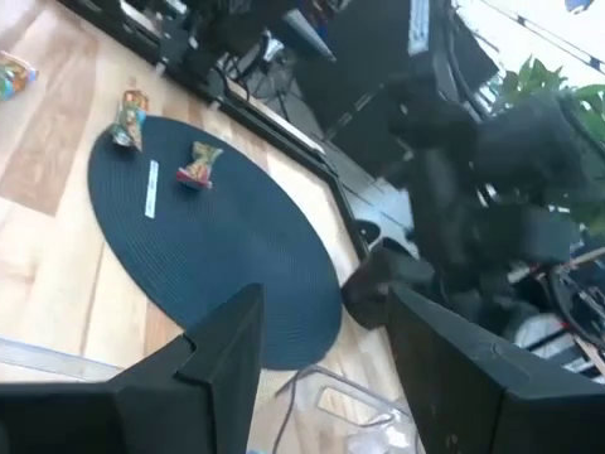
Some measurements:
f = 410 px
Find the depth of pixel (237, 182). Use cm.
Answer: 59.3
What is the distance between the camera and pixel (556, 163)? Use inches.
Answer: 11.6
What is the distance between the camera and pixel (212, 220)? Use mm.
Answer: 487
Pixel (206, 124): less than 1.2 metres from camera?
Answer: Yep
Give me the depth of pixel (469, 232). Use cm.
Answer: 31.1
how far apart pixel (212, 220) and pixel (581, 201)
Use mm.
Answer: 411
